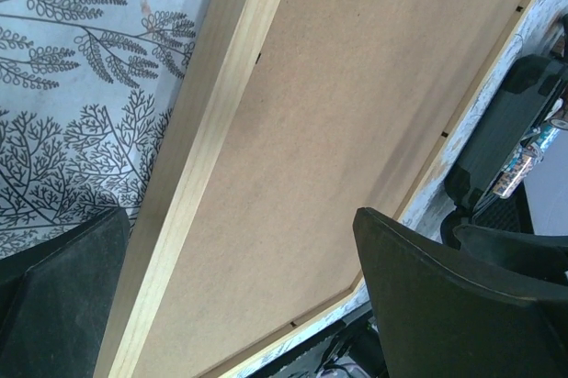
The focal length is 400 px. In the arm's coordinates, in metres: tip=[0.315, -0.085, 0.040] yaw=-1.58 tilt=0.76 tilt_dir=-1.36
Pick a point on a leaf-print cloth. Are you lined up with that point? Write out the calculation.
Leaf-print cloth: pixel (26, 33)
Going straight down, the gripper lands at: (195, 173)
Gap right in the picture ≈ -0.043 m
Gap up in the picture ≈ 0.073 m
Picture right, in the arm's axes = (cos(yaw), sin(yaw)) = (cos(-1.58), sin(-1.58)) = (-0.009, -1.000)
Picture up, in the arm's axes = (-sin(yaw), cos(yaw)) = (1.000, -0.009)
Move = gap right × picture right + gap up × picture up = -0.043 × (-0.009, -1.000) + 0.073 × (1.000, -0.009) = (0.073, 0.042) m
New position = tip + move = (0.315, -0.085) + (0.073, 0.042) = (0.388, -0.043) m
Length of the move = √(0.073² + 0.042²) = 0.084 m
Lined up (within 0.02 m)? 0.084 ≥ 0.02, so no
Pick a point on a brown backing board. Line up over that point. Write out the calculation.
Brown backing board: pixel (396, 10)
Going straight down, the gripper lands at: (195, 173)
Gap right in the picture ≈ 0.133 m
Gap up in the picture ≈ 0.037 m
Picture right, in the arm's axes = (cos(yaw), sin(yaw)) = (cos(-1.58), sin(-1.58)) = (-0.009, -1.000)
Picture up, in the arm's axes = (-sin(yaw), cos(yaw)) = (1.000, -0.009)
Move = gap right × picture right + gap up × picture up = 0.133 × (-0.009, -1.000) + 0.037 × (1.000, -0.009) = (0.036, -0.133) m
New position = tip + move = (0.315, -0.085) + (0.036, -0.133) = (0.351, -0.218) m
Length of the move = √(0.036² + (-0.133)²) = 0.138 m
Lined up before the move (within 0.02 m)? 0.138 ≥ 0.02, so no
